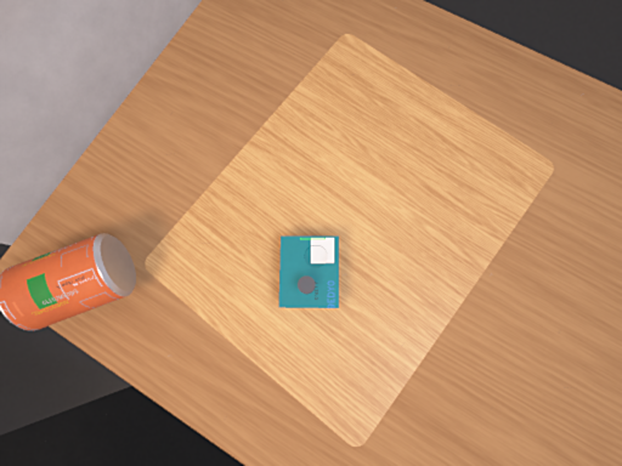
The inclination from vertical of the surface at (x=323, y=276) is 90 deg.
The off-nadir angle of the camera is 13 deg.
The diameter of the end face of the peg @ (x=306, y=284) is 19 millimetres.
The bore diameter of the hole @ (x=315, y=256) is 26 millimetres.
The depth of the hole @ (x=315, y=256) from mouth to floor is 4 millimetres.
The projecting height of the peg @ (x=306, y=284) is 10 millimetres.
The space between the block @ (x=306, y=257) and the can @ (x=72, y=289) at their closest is 164 millimetres.
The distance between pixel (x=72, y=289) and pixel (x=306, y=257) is 241 millimetres.
